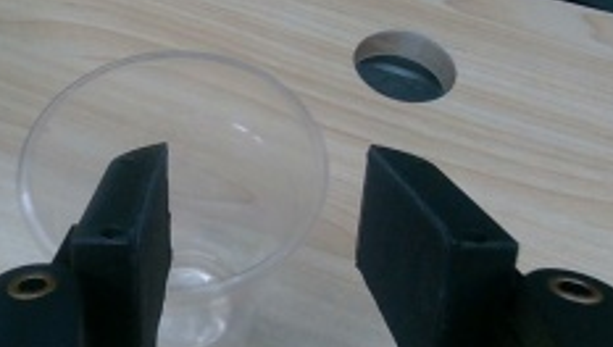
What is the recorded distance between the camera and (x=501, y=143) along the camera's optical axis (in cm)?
27.5

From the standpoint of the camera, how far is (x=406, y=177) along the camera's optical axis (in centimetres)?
9.7

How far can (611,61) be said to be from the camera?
0.318 meters

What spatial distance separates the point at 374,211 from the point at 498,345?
0.103ft

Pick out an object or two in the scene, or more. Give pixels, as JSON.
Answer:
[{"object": "clear plastic cup", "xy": [180, 180]}]

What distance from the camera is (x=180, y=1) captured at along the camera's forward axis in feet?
0.996

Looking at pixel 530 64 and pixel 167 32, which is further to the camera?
pixel 530 64

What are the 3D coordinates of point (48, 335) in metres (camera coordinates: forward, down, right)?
(0.060, 0.018, -0.029)

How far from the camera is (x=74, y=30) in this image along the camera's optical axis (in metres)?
0.280

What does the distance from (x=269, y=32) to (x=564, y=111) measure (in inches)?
5.74

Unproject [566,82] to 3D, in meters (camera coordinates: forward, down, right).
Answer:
(0.304, -0.045, 0.125)

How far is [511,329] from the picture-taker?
3.13 inches

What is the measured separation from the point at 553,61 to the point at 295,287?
0.187 m

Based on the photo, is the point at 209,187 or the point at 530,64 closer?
the point at 209,187

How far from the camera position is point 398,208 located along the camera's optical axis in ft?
0.314

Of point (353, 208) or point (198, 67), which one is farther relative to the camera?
point (353, 208)

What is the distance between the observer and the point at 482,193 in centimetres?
25.7

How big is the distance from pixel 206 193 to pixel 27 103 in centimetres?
9.7
